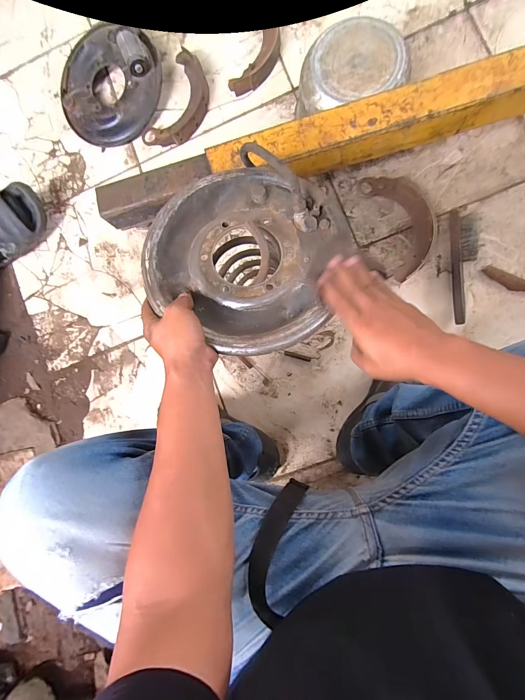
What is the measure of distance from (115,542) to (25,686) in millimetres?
755

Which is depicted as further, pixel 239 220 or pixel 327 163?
pixel 327 163

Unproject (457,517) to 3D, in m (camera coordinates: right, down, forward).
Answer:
(0.187, 0.161, 0.308)

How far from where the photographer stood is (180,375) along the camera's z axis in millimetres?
331

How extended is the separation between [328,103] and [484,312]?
50.4 cm

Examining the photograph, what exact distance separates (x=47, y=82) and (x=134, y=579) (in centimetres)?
111.7

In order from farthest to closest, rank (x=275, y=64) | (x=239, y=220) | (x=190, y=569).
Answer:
(x=275, y=64), (x=239, y=220), (x=190, y=569)

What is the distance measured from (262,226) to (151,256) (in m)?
0.152

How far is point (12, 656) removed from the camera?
0.722 m

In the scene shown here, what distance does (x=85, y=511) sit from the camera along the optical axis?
0.922 feet

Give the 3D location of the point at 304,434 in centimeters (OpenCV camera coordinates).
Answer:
(9.1, 18.2, 69.1)

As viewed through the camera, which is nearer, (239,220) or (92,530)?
(92,530)

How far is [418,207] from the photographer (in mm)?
648

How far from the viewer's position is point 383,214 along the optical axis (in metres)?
0.687

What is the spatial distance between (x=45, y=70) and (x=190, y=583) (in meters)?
1.167

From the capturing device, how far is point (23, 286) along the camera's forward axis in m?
0.804

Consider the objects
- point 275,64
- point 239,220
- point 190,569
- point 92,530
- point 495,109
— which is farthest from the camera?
point 275,64

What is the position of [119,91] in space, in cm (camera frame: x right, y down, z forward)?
(-35.3, -63.7, 79.0)

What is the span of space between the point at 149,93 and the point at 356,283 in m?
0.722

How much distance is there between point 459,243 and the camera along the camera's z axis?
0.633 m

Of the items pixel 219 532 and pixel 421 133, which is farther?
pixel 421 133

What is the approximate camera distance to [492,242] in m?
0.655

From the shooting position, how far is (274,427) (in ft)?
2.289
